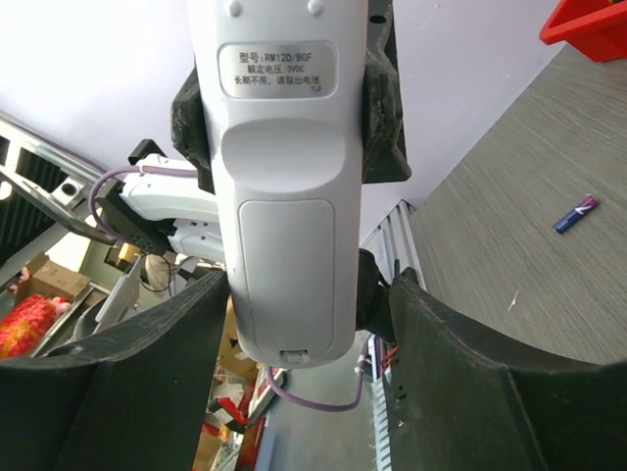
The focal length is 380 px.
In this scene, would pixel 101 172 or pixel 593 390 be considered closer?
pixel 593 390

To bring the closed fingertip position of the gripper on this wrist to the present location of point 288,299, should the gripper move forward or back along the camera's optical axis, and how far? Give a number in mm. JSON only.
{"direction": "back", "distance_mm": 27}

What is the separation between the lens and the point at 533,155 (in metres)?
0.471

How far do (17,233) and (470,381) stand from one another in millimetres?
3757

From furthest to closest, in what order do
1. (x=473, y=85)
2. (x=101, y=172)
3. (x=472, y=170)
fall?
(x=101, y=172)
(x=473, y=85)
(x=472, y=170)

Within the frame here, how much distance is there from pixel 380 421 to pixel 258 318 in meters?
0.404

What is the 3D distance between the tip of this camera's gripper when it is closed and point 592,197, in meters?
0.338

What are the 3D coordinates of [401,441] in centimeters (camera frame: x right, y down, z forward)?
(9.4, 22.4, 41.5)

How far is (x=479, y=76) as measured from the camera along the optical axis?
0.614m

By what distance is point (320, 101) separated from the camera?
0.313 ft

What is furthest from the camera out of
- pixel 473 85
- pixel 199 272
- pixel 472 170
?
pixel 199 272

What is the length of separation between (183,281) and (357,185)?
2.560 ft

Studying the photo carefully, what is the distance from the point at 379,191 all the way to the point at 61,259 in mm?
3504

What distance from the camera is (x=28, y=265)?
310.1cm

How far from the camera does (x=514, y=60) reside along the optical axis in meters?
0.597

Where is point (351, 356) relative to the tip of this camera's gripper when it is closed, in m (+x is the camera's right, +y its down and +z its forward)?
(0.061, 0.178, 0.472)

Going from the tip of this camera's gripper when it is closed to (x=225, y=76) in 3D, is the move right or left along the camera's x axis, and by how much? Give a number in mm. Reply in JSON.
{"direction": "left", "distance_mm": 19}

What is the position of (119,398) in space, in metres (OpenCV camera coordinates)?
(-0.034, 0.028, 0.066)

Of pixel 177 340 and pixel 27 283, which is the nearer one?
pixel 177 340

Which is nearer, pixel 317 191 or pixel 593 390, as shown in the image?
pixel 593 390

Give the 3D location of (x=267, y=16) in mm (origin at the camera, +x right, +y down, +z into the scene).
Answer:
(-11, -50, 87)

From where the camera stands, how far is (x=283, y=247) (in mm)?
113

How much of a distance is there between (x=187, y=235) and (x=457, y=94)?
48.5 cm

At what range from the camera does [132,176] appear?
0.419 metres

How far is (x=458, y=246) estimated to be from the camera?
0.511 metres

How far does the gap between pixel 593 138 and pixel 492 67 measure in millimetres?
266

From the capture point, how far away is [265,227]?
110 millimetres
